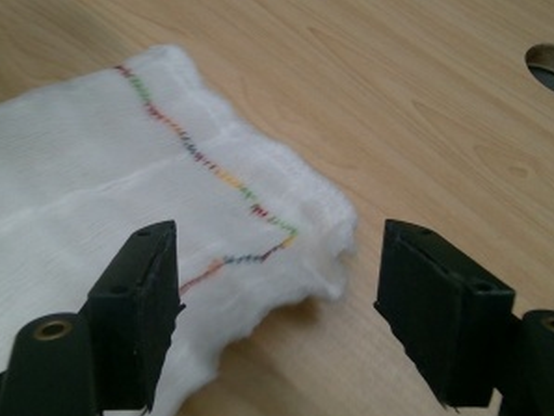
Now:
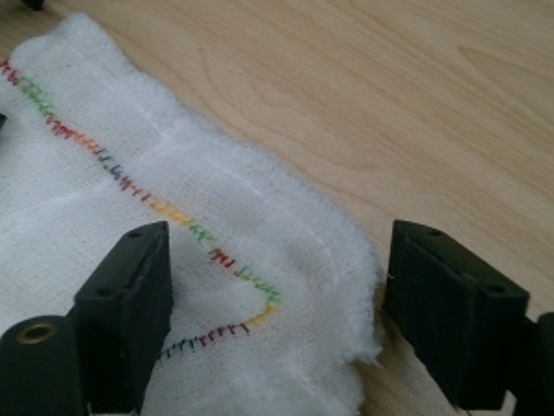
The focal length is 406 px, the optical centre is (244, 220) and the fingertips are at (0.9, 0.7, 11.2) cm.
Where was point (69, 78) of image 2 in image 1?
[164, 83]
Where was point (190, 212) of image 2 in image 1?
[241, 179]
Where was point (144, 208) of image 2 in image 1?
[210, 175]
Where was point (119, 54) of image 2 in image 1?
[199, 74]
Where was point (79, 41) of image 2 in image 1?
[172, 61]
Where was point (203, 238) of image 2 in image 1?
[249, 197]
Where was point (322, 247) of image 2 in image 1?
[323, 206]
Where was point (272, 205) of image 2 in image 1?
[293, 180]
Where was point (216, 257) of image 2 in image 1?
[256, 210]
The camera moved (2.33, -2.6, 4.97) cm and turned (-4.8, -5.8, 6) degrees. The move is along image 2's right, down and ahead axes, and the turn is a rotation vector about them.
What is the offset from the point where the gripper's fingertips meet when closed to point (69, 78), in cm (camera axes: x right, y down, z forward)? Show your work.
In image 1: (164, 83)
Lens distortion: small
Corrected for the turn = (164, 83) rotated by (4.8, 5.8, -6) degrees = (188, 54)
Disparity in x = 188 - 69 = 119 px
Pixels from centre = 188 - 244 = -56 px
Depth = (focal length * move right - pixels from centre * move ahead) / disparity = (406 * 2.33 - (-56) * 4.97) / 119 = (945.98 - (-278.32)) / 119 = 1224.3 / 119 = 10.3 cm
Right of the camera = (x - centre x) * depth / focal length = (69 - 244) * 10.3 / 406 = -4.4 cm
Down from the camera = (y - centre y) * depth / focal length = (78 - 220) * 10.3 / 406 = -3.6 cm
From the fingertips = (right, down, depth) - fingertips = (-4.4, -3.6, 10.3) - (0.9, 0.7, 11.2) = (-5.3, -4.3, -0.9) cm
Would the fingertips close on that exact spot? no
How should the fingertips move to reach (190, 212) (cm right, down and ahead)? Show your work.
In image 1: (241, 179)
Lens distortion: small
Corrected for the turn = (241, 179) rotated by (4.8, 5.8, -6) degrees = (276, 142)
Disparity in x = 276 - 190 = 86 px
Pixels from centre = 276 - 244 = 32 px
Depth = (focal length * move right - pixels from centre * move ahead) / disparity = (406 * 2.33 - 32 * 4.97) / 86 = (945.98 - 159.04) / 86 = 786.94 / 86 = 9.2 cm
Right of the camera = (x - centre x) * depth / focal length = (190 - 244) * 9.2 / 406 = -1.2 cm
Down from the camera = (y - centre y) * depth / focal length = (212 - 220) * 9.2 / 406 = -0.2 cm
From the fingertips = (right, down, depth) - fingertips = (-1.2, -0.2, 9.2) - (0.9, 0.7, 11.2) = (-2.1, -0.9, -2.0) cm
Would the fingertips close on that exact spot? maybe
